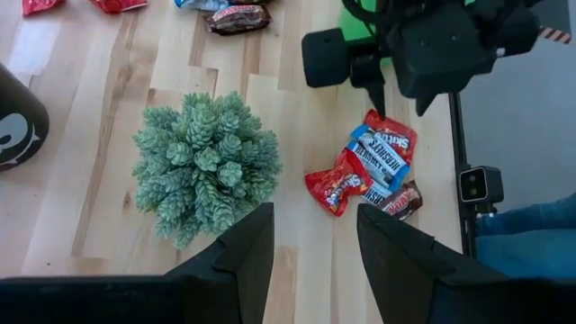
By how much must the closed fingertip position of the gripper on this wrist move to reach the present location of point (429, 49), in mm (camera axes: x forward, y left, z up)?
(84, -83, 96)

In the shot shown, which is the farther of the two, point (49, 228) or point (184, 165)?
point (49, 228)

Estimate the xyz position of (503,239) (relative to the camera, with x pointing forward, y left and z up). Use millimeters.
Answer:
(955, -705, -248)

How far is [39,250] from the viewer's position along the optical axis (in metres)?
0.326

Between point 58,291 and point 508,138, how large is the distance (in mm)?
1872

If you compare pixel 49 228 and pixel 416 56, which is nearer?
pixel 416 56

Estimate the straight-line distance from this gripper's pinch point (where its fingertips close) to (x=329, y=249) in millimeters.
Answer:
284

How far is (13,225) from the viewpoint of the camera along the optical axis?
32.9cm

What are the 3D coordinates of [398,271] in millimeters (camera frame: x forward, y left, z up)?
(75, -28, -27)

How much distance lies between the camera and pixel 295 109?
16.58 inches

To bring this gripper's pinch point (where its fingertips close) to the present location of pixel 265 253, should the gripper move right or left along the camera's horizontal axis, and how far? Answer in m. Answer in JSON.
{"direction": "left", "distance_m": 0.017}

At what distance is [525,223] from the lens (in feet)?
3.354

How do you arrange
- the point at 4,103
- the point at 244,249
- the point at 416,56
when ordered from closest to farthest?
the point at 244,249 < the point at 416,56 < the point at 4,103

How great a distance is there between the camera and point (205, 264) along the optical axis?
0.062 metres

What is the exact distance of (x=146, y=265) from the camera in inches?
13.34

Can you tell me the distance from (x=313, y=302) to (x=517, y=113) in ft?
5.735

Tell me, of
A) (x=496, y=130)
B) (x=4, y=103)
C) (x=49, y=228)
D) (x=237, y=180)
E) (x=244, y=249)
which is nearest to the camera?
(x=244, y=249)

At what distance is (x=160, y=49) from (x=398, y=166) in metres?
0.373

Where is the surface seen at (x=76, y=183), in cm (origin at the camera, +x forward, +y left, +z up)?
(35.1, 26.0, -2.2)

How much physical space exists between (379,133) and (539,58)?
1.927 meters

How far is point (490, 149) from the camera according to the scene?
1.461 metres

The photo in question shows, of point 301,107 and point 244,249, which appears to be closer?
point 244,249

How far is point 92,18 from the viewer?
0.410 metres

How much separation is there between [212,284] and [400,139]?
42.1 cm

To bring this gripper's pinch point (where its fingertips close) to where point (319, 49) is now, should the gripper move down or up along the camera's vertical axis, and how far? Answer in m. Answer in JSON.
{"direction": "up", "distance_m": 0.119}

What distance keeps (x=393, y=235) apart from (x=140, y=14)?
48.7 centimetres

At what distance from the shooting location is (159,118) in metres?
0.277
